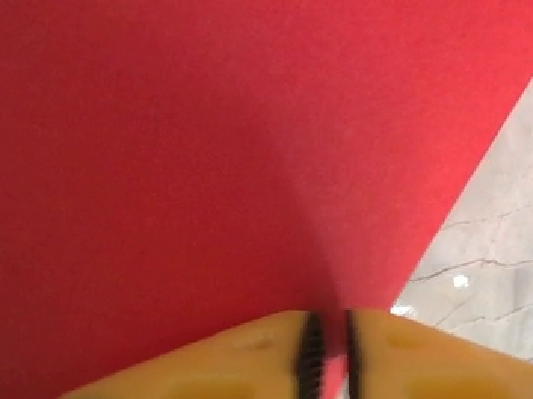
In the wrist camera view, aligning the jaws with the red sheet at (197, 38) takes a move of 2 centimetres left and 5 centimetres up.
